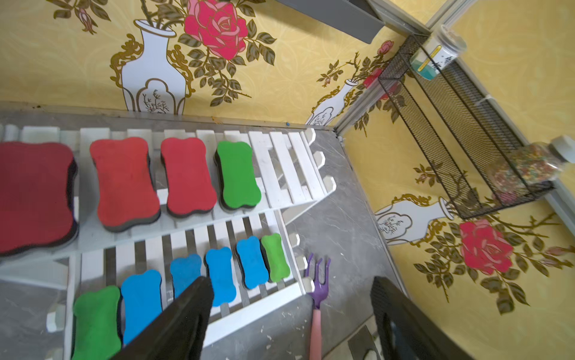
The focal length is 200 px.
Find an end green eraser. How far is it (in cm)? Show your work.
Position in the image: (240, 189)
Edges: (233, 142), (242, 207)
Size in pixels = √((242 - 233)² + (207 - 142)²) = 66 px
True size ≈ 6.8 cm
Distance = focal length × true size / size in pixels = 200 × 6.8 / 66 = 20.6 cm
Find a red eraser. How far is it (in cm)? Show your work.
Position in the image: (192, 196)
Edges: (185, 139), (193, 213)
Size in pixels = √((193 - 185)² + (213 - 139)²) = 74 px
True size ≈ 6.9 cm
Distance = focal length × true size / size in pixels = 200 × 6.9 / 74 = 18.6 cm
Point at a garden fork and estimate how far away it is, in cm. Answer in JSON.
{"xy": [322, 288], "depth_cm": 50.1}
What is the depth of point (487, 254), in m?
0.52
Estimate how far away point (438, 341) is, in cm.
5.9
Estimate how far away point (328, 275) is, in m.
0.54
